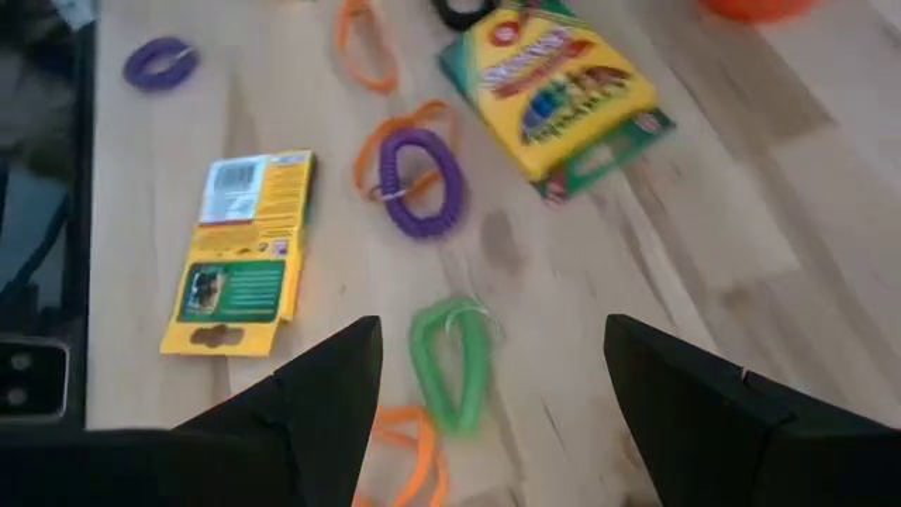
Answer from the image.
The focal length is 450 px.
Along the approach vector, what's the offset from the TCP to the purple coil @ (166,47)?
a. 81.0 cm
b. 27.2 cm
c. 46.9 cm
b.

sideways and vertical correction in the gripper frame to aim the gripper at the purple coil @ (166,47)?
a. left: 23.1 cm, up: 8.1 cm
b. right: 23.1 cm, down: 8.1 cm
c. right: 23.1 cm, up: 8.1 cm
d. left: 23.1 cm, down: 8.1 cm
a.

